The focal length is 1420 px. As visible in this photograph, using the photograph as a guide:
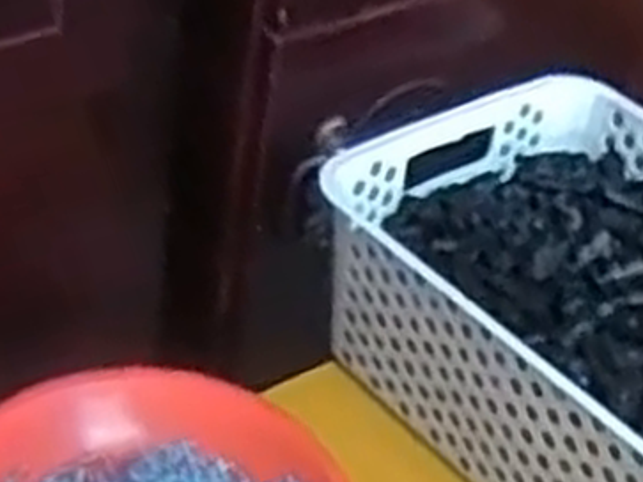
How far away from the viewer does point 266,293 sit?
794mm

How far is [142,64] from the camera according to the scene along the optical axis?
71.0cm

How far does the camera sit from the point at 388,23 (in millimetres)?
756

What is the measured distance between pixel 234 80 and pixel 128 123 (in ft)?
0.209

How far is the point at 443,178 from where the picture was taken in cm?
77.0

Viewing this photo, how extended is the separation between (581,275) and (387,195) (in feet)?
0.354

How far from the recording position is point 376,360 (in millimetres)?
721

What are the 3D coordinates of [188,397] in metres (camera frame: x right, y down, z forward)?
(-0.064, 0.076, 0.688)

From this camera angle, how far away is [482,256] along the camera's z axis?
0.704 meters

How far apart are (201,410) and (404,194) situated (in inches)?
6.36

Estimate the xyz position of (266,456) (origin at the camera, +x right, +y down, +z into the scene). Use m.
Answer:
(-0.026, 0.102, 0.677)

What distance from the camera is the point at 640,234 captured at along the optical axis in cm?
74.5

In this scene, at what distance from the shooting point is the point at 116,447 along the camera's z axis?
0.676 m

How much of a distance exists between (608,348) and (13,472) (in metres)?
0.284

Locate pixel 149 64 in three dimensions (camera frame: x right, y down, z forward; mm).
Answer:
(-86, -88, 711)

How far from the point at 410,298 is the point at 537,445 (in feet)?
0.299

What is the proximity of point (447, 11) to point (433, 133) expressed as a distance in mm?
73

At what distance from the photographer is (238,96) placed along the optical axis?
2.369 ft
